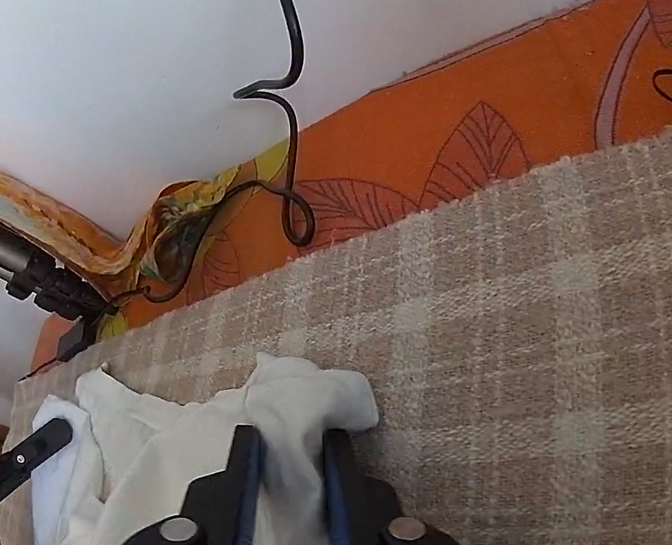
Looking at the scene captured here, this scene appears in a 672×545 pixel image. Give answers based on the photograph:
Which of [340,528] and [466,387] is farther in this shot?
[466,387]

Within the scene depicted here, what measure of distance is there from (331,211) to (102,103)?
13.6cm

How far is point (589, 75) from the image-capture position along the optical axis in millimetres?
126

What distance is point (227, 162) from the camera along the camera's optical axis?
0.805ft

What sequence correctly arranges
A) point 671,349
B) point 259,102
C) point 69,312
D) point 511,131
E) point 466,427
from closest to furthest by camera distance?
point 671,349 < point 466,427 < point 511,131 < point 259,102 < point 69,312

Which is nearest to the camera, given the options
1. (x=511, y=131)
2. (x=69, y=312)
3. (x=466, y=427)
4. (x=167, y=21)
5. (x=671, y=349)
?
(x=671, y=349)

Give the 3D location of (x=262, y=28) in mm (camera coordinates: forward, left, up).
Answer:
(171, 28, 103)

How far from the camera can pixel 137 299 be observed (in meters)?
0.266

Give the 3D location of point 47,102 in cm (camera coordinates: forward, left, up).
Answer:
(20.0, 15.0, 9.8)

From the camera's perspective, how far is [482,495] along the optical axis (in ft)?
0.303

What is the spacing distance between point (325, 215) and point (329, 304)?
43mm

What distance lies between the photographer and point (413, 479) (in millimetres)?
106

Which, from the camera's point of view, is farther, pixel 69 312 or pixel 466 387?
pixel 69 312

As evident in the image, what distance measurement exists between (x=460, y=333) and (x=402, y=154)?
0.079m

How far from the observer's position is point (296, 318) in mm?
160

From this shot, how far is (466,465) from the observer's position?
0.323ft

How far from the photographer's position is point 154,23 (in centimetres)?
16.6

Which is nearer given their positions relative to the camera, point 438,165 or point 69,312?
point 438,165

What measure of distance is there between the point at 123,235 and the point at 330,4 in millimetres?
231

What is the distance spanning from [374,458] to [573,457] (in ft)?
0.177

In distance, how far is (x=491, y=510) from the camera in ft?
0.292

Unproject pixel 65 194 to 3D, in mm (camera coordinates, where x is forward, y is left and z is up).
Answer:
(271, 181, 58)

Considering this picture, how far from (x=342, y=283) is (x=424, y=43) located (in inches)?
4.27
